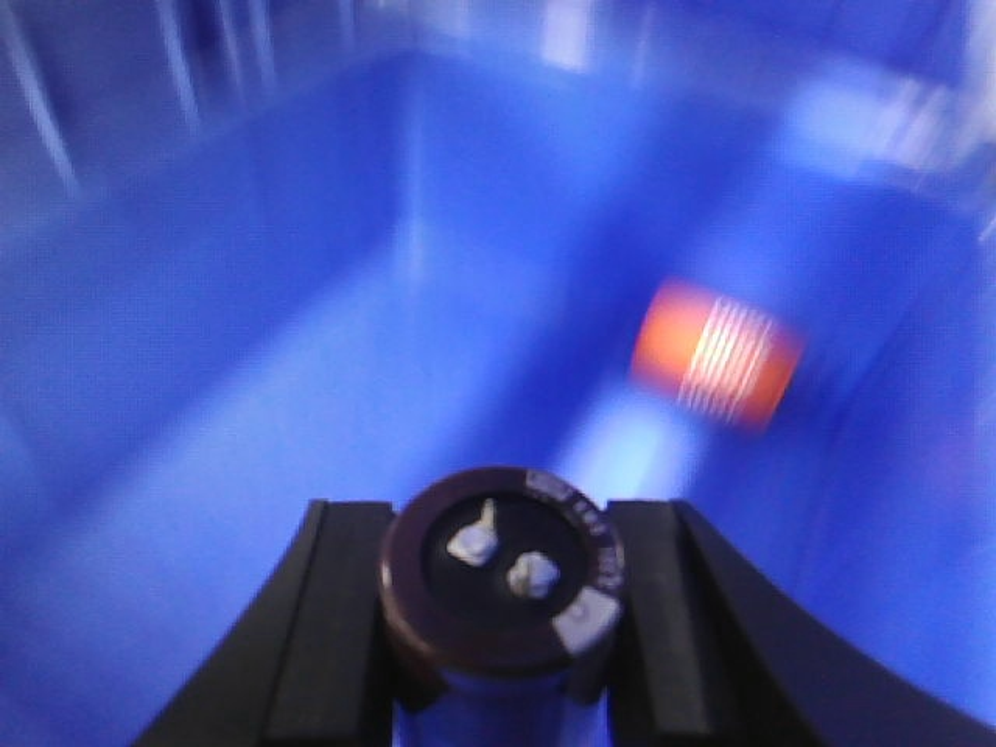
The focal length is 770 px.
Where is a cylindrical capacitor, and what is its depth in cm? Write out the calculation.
Pixel: (503, 561)
Endpoints: (383, 606), (620, 606)
Apparent span = 620 − 383 = 237 px
Real span ≈ 2.5 cm
Depth = focal length × real span ÷ apparent span = 770 × 2.5 ÷ 237 = 8.1 cm
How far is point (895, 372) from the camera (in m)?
0.34
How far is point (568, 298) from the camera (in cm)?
45.3
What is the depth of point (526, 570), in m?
0.09
